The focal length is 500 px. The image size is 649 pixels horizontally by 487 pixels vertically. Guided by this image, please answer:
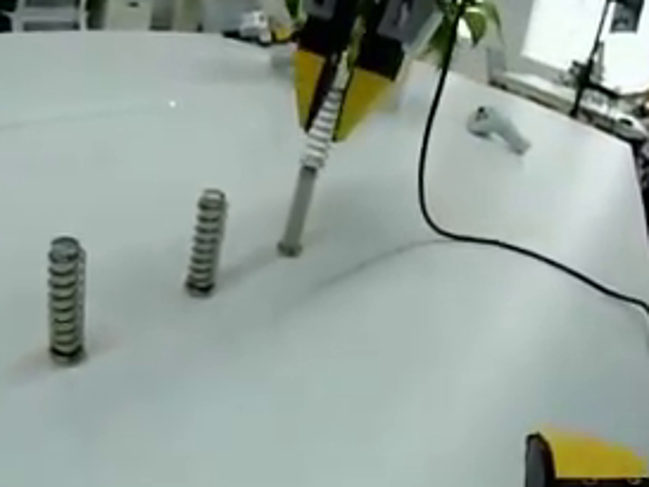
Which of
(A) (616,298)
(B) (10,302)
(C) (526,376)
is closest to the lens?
(B) (10,302)

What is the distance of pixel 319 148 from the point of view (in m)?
0.297

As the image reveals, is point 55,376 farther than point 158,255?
No

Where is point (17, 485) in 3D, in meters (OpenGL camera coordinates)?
(-0.102, -0.087, -0.135)

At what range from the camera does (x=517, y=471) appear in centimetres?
20.3

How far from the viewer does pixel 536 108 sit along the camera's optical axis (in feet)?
5.207

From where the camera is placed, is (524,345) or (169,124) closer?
(524,345)

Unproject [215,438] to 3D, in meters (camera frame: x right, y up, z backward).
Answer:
(-0.041, -0.078, -0.185)

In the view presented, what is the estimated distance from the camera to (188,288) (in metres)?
0.267

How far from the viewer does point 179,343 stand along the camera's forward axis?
228 millimetres

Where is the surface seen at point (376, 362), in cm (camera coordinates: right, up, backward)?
(2.8, -6.1, -25.3)

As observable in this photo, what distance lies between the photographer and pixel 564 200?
62.4 cm

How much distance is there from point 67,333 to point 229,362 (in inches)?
2.96

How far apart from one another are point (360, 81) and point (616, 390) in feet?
0.820

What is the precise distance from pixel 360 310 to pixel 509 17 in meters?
5.664

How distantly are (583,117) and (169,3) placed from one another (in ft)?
8.135

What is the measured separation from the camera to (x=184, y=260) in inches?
11.49

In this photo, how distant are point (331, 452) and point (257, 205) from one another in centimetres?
22.7

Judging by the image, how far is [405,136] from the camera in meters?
0.705

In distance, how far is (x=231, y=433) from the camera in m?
0.190

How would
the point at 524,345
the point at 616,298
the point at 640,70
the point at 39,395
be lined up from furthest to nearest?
the point at 640,70
the point at 616,298
the point at 524,345
the point at 39,395

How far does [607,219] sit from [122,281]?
1.980 feet
